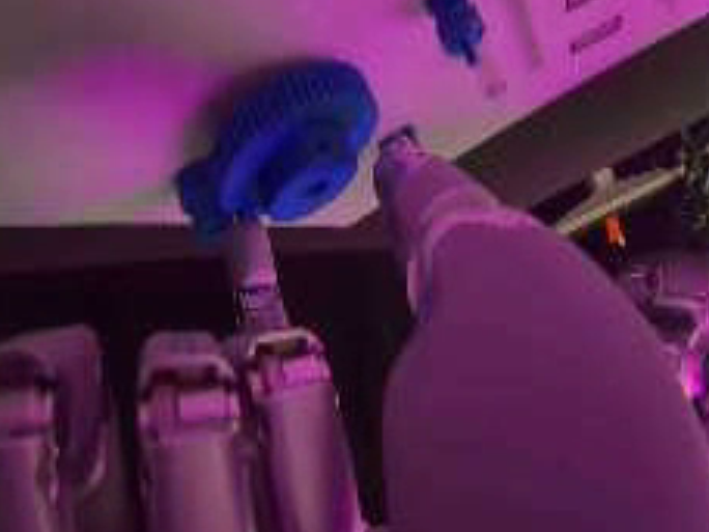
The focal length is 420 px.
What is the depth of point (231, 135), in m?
0.123
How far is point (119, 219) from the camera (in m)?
0.159
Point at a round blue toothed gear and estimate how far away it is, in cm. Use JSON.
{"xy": [281, 135], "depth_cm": 12.6}
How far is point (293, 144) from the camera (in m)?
0.129
